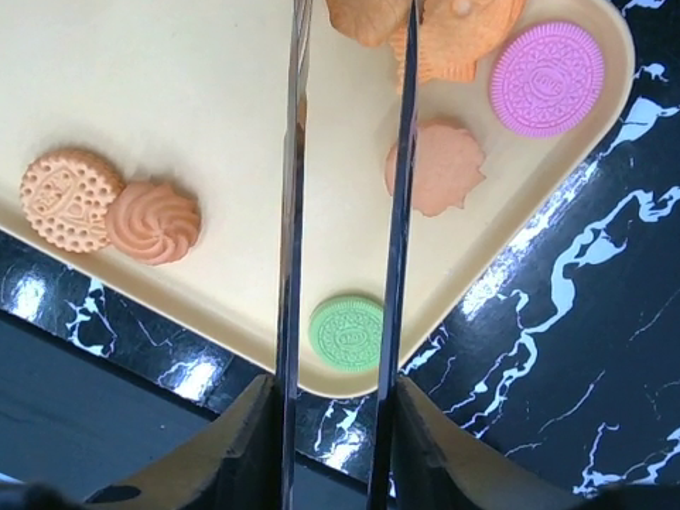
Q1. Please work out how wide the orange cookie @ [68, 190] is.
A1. 3.9 centimeters

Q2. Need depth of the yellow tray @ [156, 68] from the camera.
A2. 23.2 centimeters

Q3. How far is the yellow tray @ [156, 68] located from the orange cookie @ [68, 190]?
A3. 6.8 centimeters

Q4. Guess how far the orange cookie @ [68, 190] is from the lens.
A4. 24.9 centimeters

